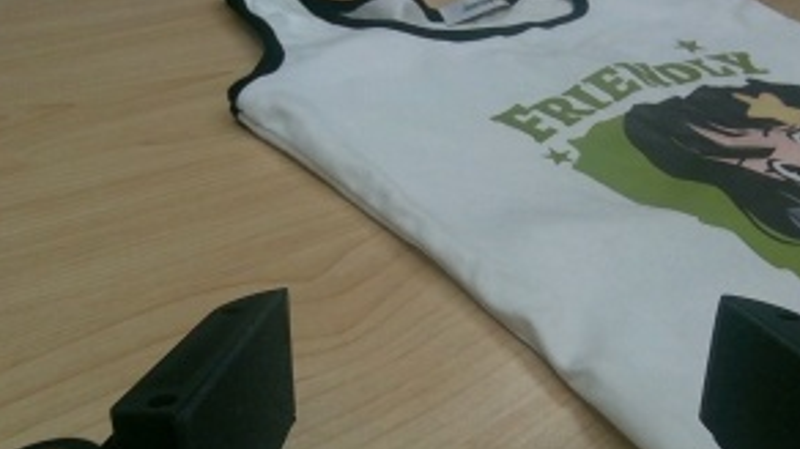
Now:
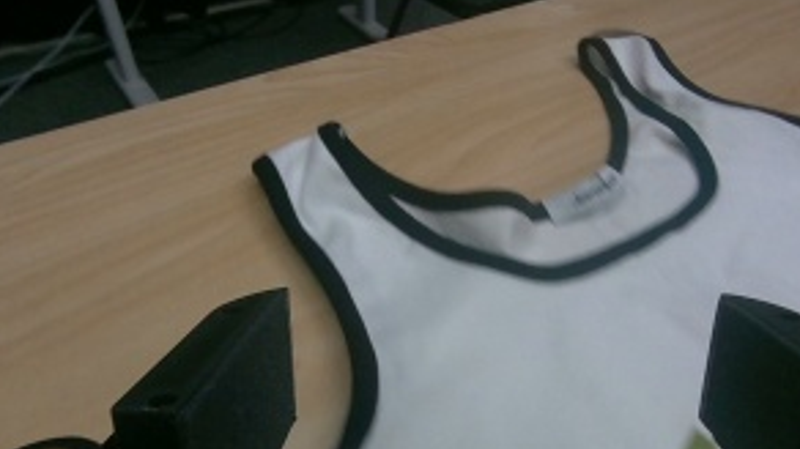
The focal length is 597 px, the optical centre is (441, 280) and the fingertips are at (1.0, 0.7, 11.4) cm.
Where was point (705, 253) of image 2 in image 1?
[565, 39]
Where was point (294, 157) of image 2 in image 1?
out of view
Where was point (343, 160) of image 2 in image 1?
out of view
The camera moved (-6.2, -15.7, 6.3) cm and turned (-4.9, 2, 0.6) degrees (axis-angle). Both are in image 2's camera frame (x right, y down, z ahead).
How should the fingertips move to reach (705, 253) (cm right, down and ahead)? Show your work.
Match in image 1: (565, 39)
Lens distortion: small
With the camera's turn undone = (565, 39) rotated by (4.9, -2, -0.6) degrees = (545, -22)
Shift in y = -22 - 253 = -275 px
Pixels from centre = -22 - 280 = -302 px
Depth = (focal length * move down - pixels from centre * move ahead) / shift = (597 * (-15.7) - (-302) * 6.3) / (-275) = (-9372.9 - (-1902.6)) / (-275) = -7470.3 / (-275) = 27.2 cm
Right of the camera = (x - centre x) * depth / focal length = (705 - 441) * 27.2 / 597 = 12.0 cm
Down from the camera = (y - centre y) * depth / focal length = (253 - 280) * 27.2 / 597 = -1.2 cm
From the fingertips = (right, down, depth) - fingertips = (12.0, -1.2, 27.2) - (1.0, 0.7, 11.4) = (11.0, -1.9, 15.8) cm
Between the fingers? no
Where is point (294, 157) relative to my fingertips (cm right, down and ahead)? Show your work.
Match in image 1: out of view, so can't triangulate
Depth by eye ≈ 27.8 cm
Right of the camera = (x - centre x) * depth / focal length = (294 - 441) * 27.8 / 597 = -6.8 cm
Down from the camera = (y - centre y) * depth / focal length = (157 - 280) * 27.8 / 597 = -5.7 cm
From the fingertips = (right, down, depth) - fingertips = (-6.8, -5.7, 27.8) - (1.0, 0.7, 11.4) = (-7.8, -6.4, 16.4) cm
Between the fingers? no
